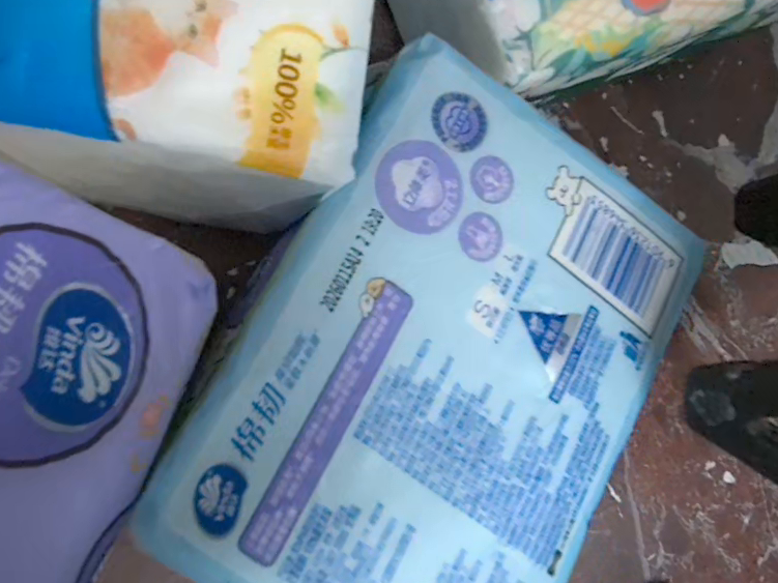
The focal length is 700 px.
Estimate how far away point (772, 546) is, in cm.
24.9
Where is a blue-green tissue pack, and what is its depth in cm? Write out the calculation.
Pixel: (422, 388)
Endpoints: (260, 275), (600, 495)
Apparent size = √((600 - 260)² + (495 - 275)²) = 405 px
Physical size ≈ 9.7 cm
Depth = focal length · physical size / apparent size = 700 · 9.7 / 405 = 16.8 cm
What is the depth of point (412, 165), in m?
0.17
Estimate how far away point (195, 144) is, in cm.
15.1
